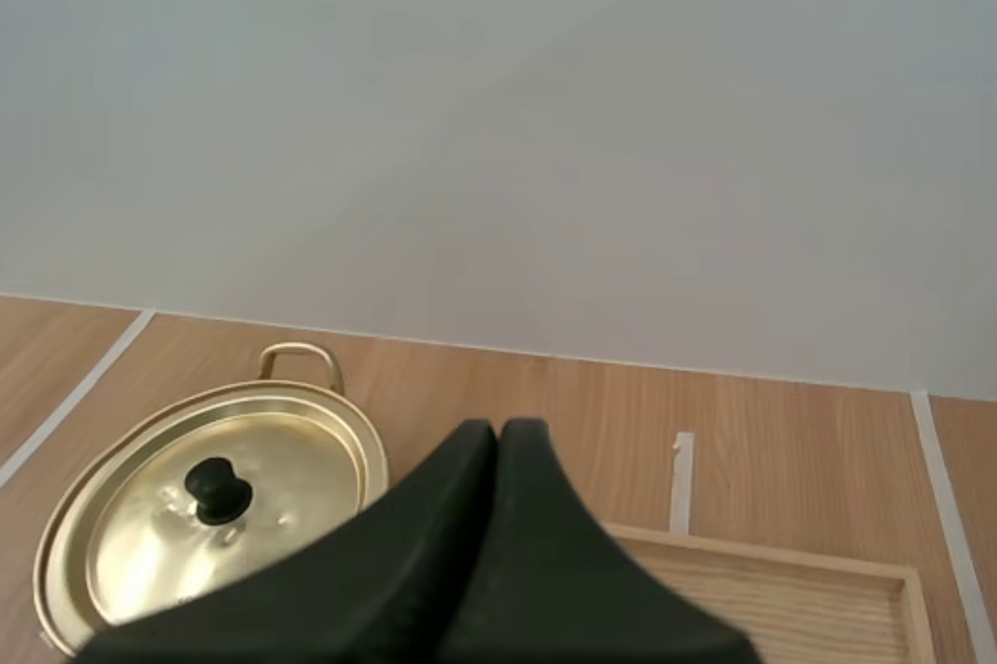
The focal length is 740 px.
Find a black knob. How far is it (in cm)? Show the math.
Position in the image: (224, 496)
Endpoints: (193, 467), (237, 515)
Size in pixels = √((237 − 193)² + (515 − 467)²) = 65 px
Actual size ≈ 3.3 cm
Distance from the camera = focal length × actual size ÷ size in pixels = 740 × 3.3 ÷ 65 = 37.6 cm
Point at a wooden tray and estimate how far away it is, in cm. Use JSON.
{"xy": [837, 625], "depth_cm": 39.1}
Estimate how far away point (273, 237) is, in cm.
54.0
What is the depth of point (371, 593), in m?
0.06
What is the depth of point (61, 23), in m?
0.45
